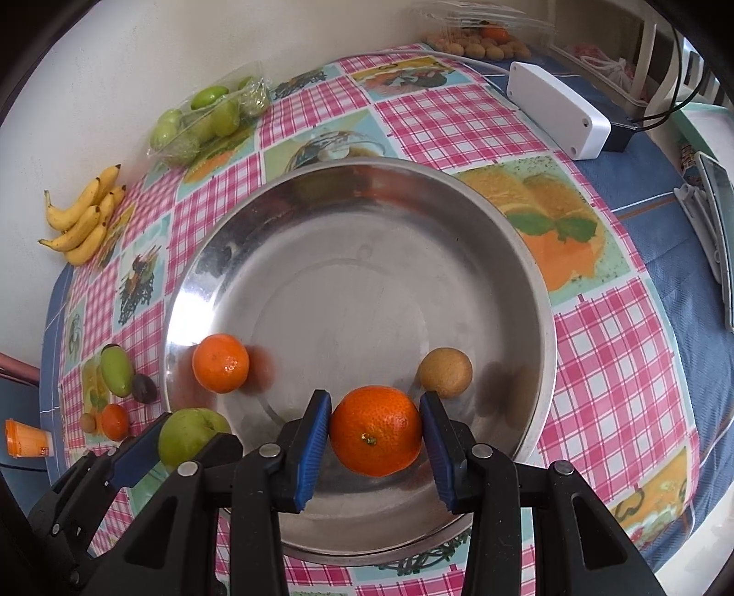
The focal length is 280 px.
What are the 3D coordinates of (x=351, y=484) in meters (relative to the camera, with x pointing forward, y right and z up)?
(0.138, -0.011, -0.089)

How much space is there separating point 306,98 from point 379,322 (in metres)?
0.305

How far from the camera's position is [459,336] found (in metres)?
0.146

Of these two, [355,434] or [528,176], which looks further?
[528,176]

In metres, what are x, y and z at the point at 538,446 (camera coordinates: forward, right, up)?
(0.121, 0.088, -0.065)

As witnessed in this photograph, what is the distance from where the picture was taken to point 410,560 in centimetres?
11.6

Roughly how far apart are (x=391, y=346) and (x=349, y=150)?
0.561ft

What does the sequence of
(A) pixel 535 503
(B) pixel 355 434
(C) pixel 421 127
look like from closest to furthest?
1. (A) pixel 535 503
2. (B) pixel 355 434
3. (C) pixel 421 127

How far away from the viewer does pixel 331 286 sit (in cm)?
17.4

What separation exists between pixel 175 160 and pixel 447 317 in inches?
14.77

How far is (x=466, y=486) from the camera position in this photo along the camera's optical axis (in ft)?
0.221

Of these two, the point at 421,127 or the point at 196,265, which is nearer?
the point at 196,265

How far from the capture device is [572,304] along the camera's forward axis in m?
0.136

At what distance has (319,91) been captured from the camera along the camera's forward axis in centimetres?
25.8

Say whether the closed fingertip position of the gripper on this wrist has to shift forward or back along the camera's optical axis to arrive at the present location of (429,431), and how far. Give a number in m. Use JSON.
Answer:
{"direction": "back", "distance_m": 0.030}

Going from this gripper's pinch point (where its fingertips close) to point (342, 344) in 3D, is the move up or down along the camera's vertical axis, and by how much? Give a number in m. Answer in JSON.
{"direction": "up", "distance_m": 0.025}

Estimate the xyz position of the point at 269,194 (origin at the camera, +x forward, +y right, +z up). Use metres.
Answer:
(0.170, -0.070, 0.088)

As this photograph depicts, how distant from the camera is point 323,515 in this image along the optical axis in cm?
12.7

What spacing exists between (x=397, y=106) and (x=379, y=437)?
27.9 centimetres

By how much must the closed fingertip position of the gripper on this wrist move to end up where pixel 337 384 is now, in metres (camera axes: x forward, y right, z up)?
(0.027, -0.021, 0.002)

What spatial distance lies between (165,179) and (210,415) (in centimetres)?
38.7

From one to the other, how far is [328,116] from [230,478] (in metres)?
0.303

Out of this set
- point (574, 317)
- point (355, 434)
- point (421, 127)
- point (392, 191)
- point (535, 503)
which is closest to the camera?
point (535, 503)

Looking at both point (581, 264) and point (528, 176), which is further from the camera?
point (528, 176)

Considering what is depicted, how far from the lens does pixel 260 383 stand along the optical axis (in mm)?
166

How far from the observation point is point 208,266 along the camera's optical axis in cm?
17.4

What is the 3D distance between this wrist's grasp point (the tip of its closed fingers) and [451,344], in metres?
0.051
